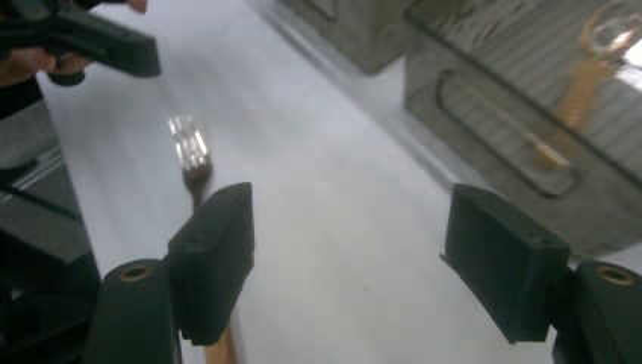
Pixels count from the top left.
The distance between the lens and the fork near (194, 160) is 25 centimetres.
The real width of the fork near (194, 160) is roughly 2 centimetres.
